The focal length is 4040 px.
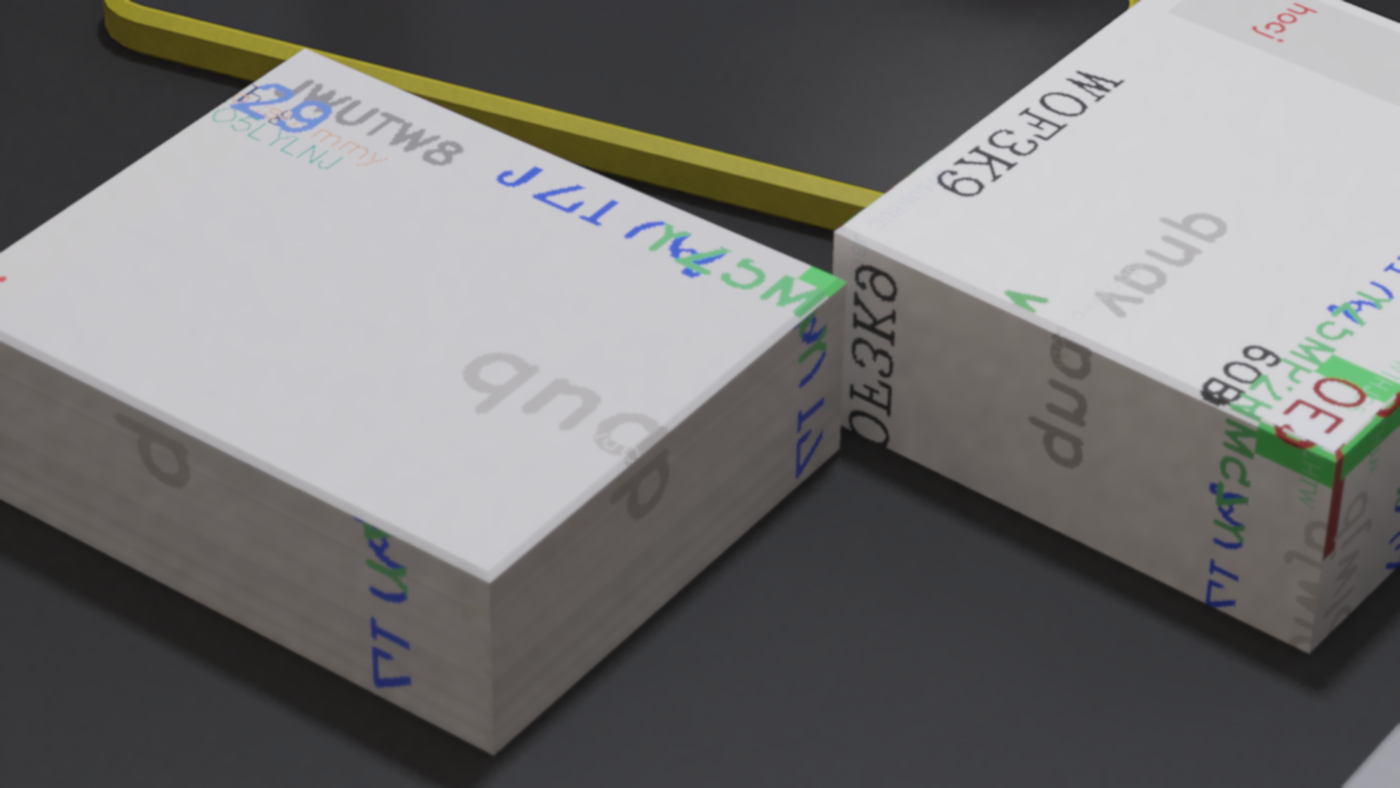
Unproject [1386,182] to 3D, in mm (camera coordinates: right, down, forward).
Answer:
(87, -27, 510)

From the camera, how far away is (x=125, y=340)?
48.6 centimetres

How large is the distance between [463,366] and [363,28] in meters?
0.108

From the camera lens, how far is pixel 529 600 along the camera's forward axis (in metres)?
0.462

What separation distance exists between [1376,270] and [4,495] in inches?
6.77

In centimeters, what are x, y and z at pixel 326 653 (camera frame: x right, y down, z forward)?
(-4.4, 3.1, 47.9)

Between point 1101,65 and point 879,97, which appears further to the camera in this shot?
point 879,97

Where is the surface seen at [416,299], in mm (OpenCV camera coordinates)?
(-35, -12, 493)

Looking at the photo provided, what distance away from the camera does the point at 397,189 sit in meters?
0.511

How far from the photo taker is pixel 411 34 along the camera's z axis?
1.890 feet

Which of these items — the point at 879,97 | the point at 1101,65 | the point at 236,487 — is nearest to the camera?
the point at 236,487

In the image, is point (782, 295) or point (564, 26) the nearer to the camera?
point (782, 295)

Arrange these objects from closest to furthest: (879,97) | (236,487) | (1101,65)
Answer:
(236,487) → (1101,65) → (879,97)

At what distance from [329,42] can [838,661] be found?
14.0 centimetres

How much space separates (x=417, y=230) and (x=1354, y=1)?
169mm

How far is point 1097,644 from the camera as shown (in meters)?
0.487

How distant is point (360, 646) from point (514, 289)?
50mm

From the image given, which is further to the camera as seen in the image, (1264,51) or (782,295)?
(1264,51)

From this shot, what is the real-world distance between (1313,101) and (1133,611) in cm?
7.7

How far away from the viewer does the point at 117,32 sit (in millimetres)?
585

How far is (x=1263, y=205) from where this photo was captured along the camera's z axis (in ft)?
1.659

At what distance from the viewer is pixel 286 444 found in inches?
18.52

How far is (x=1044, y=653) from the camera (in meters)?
0.485
